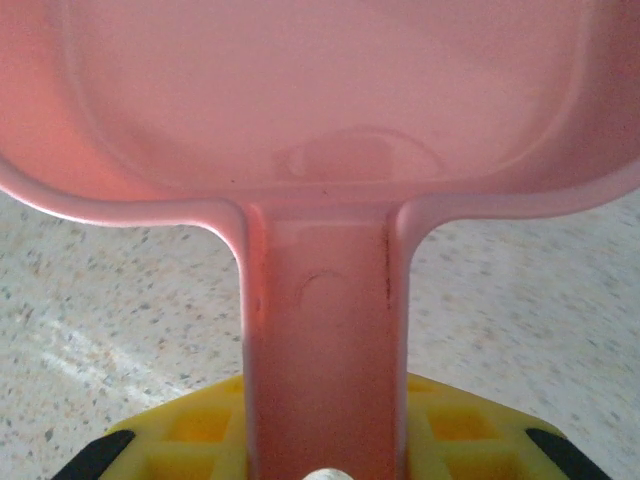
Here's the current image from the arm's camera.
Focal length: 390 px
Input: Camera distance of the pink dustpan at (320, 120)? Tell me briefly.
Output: From the lens, the pink dustpan at (320, 120) is about 3.4 inches away.
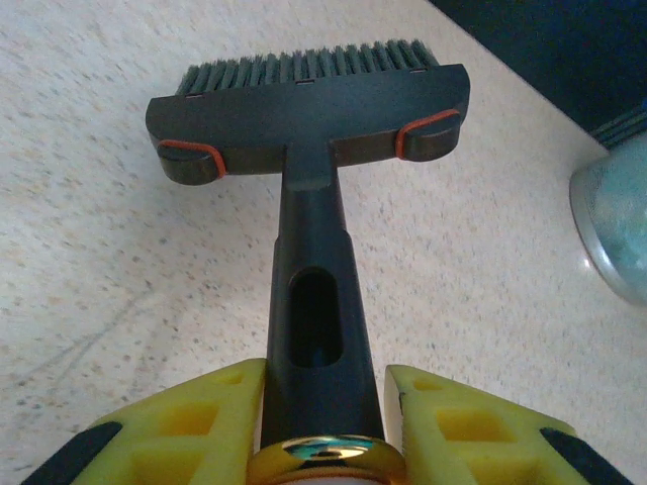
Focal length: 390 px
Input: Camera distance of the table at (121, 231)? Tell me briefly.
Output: From the lens, the table at (121, 231) is about 8.7 inches away.
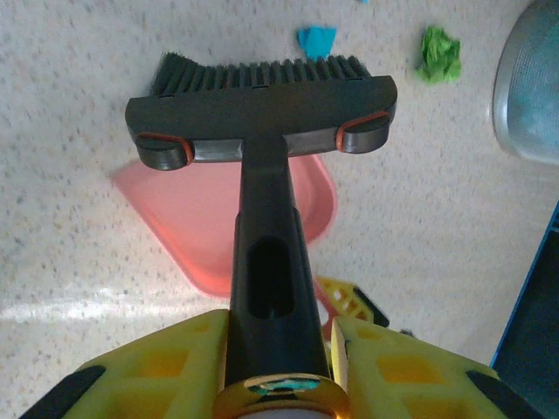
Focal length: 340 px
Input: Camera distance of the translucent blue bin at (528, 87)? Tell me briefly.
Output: From the lens, the translucent blue bin at (528, 87) is about 15.7 inches away.
